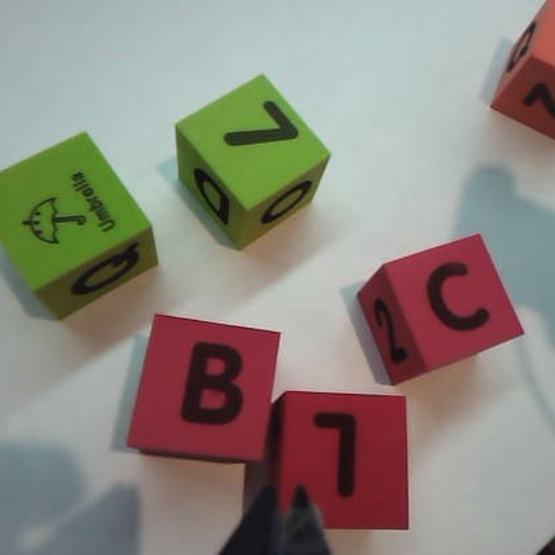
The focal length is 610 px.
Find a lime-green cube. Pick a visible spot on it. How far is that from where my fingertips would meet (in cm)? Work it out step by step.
Where the fingertips would meet: at (282, 510), depth: about 9.5 cm
Lime-green cube: at (66, 221), depth: about 24.3 cm
Forward = object depth - fingertip depth = 24.3 - 9.5 = 14.8 cm
Right of the fingertips: about -10.0 cm
Down from the fingertips: about -5.6 cm
Straight-line distance = sqrt(forward^2 + right^2 + down^2) = sqrt(14.8^2 + (-10.0)^2 + (-5.6)^2) = 18.7 cm
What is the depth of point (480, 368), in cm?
31.6
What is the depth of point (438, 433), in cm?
30.0
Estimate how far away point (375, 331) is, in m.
0.30
